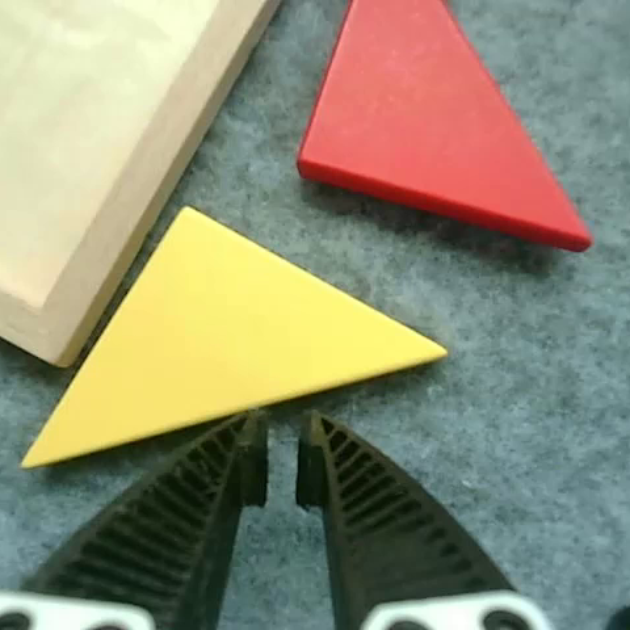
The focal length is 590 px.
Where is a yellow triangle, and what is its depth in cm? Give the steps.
Location: (231, 341)
Endpoints: (181, 210), (235, 413)
Size in pixels = √((235 − 181)² + (413 − 210)²) = 210 px
Physical size ≈ 4.7 cm
Depth = focal length × physical size ÷ size in pixels = 590 × 4.7 ÷ 210 = 13.2 cm
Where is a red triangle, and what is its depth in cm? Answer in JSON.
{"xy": [428, 118], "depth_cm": 13.3}
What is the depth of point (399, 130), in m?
0.133
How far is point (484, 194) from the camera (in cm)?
12.9
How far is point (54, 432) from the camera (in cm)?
12.7
